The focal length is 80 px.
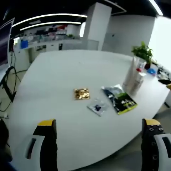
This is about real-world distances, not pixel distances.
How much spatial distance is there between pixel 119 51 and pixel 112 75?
2.726 meters

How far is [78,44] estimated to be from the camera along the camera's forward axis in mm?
1169

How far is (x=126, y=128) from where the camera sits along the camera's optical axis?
0.645 feet

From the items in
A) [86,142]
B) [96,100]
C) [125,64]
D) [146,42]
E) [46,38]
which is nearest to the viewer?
[86,142]

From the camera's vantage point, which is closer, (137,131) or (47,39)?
(137,131)

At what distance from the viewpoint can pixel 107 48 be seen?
3.092 meters

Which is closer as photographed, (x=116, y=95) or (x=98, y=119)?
(x=98, y=119)

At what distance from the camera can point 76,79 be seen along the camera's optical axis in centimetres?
39.9

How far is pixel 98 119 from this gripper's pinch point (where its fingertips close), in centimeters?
12.2

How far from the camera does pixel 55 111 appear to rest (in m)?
0.237

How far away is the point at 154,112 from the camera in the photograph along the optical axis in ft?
0.790

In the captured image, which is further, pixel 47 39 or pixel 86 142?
pixel 47 39

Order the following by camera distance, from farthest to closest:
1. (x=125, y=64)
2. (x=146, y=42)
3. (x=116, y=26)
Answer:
1. (x=116, y=26)
2. (x=146, y=42)
3. (x=125, y=64)

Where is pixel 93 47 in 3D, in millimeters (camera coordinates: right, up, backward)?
(199, 1035, -1873)

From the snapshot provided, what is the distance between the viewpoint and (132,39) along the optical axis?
1931mm

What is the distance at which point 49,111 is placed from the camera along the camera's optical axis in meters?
0.231

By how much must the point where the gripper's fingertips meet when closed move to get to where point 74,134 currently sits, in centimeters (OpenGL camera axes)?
(-5.4, -8.2, -6.0)

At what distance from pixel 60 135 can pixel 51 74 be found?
35.1 cm

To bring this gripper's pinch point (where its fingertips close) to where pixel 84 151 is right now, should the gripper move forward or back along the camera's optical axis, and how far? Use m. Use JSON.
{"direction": "forward", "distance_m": 0.020}

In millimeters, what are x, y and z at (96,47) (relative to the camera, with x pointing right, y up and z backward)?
(277, 1053, -1873)

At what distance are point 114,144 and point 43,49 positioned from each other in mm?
4484

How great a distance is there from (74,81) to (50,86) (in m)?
0.129

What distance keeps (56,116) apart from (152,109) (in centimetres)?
43.4

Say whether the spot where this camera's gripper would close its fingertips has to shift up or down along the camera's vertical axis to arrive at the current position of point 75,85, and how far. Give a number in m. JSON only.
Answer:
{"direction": "up", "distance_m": 0.055}

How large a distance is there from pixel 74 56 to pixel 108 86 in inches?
21.35

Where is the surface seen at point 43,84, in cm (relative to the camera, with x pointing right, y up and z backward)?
(-21.6, 0.8, -34.5)

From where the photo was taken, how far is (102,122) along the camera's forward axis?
0.218m
